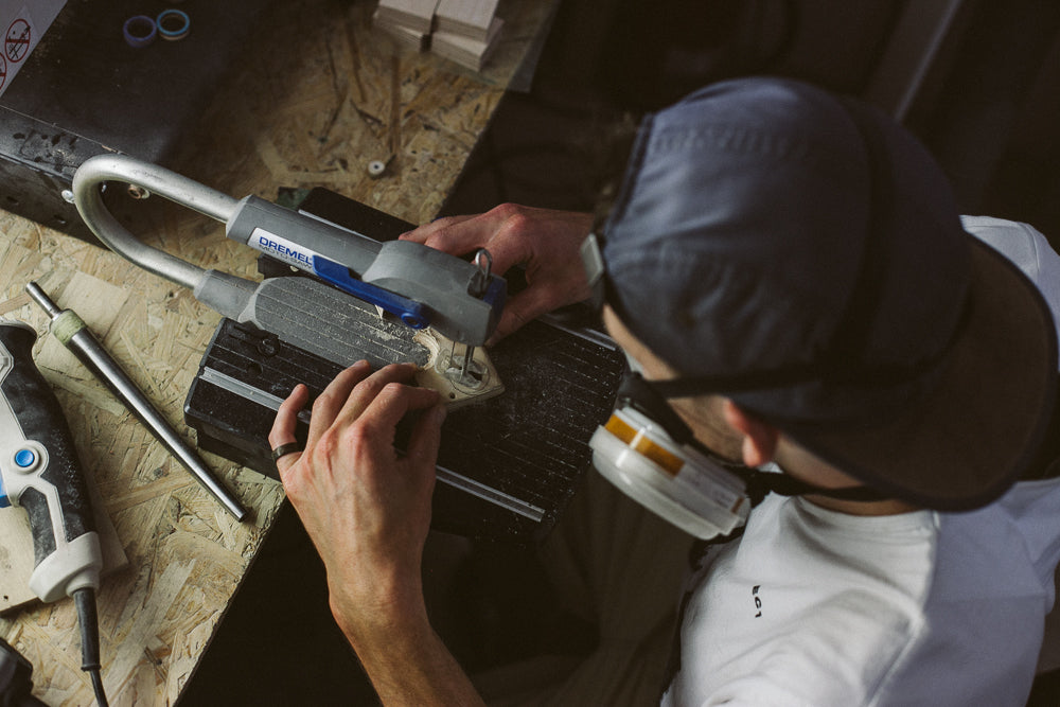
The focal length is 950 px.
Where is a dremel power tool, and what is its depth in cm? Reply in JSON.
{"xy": [305, 250], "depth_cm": 63.7}
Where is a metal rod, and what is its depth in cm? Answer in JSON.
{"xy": [129, 394], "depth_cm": 71.0}
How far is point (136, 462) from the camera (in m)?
0.707
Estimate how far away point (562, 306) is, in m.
0.734
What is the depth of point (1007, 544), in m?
0.603
